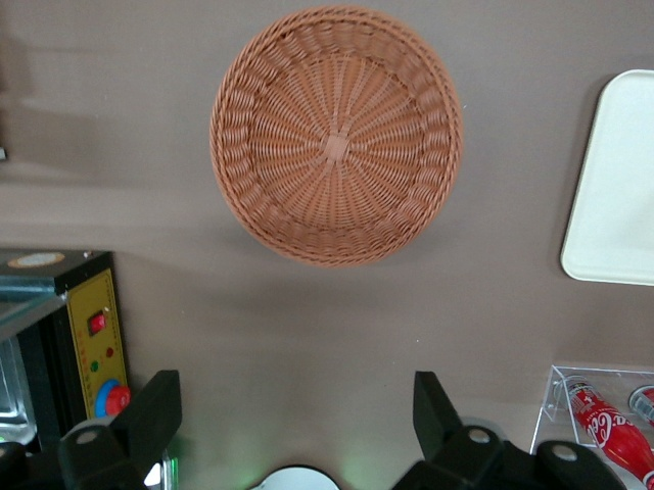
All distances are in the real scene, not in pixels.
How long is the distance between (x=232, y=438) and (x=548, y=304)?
1.743ft

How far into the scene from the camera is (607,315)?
1.840ft

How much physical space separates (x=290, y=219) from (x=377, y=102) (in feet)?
0.604

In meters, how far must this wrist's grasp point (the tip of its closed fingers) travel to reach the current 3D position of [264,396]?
0.501

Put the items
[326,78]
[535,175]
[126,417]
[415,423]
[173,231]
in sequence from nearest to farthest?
[126,417]
[415,423]
[326,78]
[535,175]
[173,231]

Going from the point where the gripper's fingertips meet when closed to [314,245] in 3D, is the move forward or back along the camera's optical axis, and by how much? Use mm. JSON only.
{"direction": "forward", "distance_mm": 347}

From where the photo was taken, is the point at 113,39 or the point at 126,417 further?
the point at 113,39

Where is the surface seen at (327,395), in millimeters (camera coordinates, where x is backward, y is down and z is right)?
(-617, 227, -4)

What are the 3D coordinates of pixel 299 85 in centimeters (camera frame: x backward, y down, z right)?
(-48.4, -20.2, -3.7)

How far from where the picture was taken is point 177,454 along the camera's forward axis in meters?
0.661

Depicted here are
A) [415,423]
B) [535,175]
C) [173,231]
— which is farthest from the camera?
[173,231]

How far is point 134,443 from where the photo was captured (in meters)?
0.114

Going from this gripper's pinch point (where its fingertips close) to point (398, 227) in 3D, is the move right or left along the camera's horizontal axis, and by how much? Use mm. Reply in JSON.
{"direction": "right", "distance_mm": 98}

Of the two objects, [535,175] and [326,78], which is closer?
[326,78]

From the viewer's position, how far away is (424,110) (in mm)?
478

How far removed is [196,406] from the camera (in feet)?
2.077

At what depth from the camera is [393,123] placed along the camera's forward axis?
492 millimetres

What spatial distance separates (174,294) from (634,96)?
0.656 metres

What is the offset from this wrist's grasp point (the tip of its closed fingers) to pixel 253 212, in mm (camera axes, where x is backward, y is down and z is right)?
(-333, -99, -83)

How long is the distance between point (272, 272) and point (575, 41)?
0.477 meters

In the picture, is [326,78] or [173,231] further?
[173,231]

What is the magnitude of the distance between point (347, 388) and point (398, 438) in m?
0.122

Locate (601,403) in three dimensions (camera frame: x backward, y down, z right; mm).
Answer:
(-530, 207, 366)

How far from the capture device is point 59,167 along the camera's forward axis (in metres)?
0.537

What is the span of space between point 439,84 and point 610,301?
393 mm

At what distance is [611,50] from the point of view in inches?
18.49

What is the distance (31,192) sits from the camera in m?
0.548
